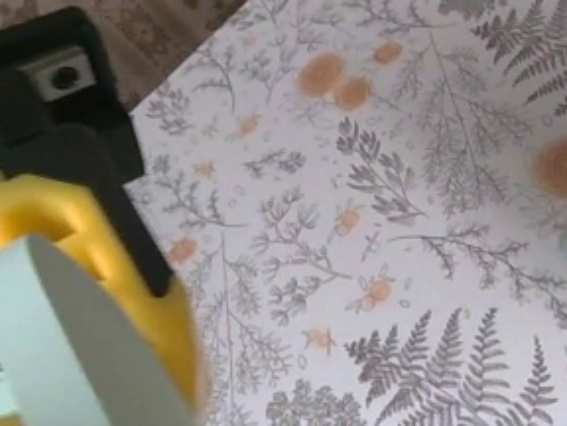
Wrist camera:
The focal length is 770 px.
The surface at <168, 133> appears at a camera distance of 64.3 centimetres.
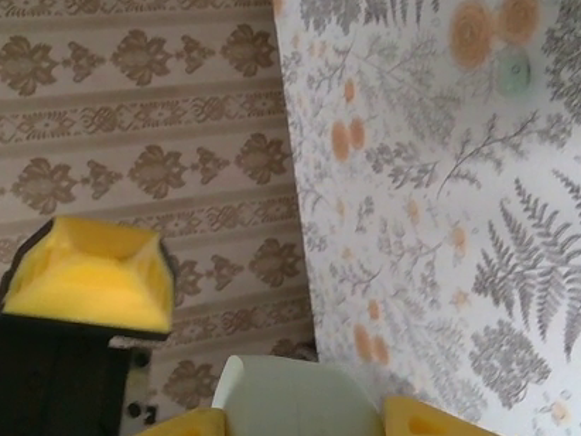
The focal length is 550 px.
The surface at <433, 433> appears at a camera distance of 7.9 centimetres.
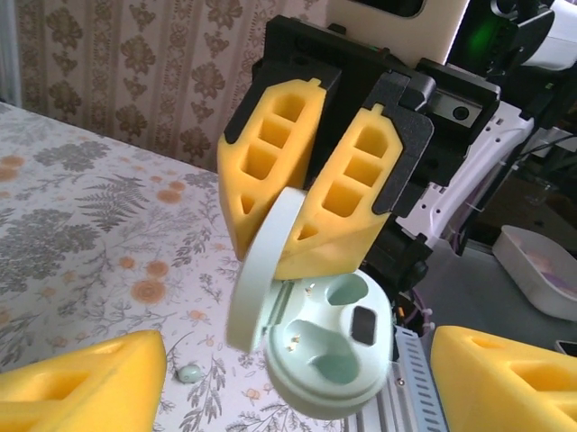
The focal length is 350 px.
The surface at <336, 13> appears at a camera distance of 14.6 centimetres.
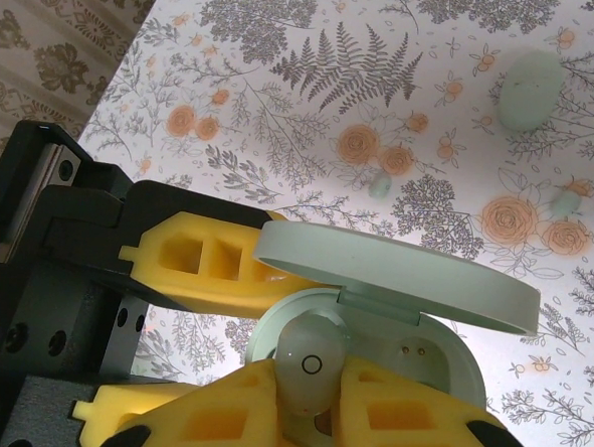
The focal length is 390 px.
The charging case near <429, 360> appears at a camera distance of 9.5 centimetres.
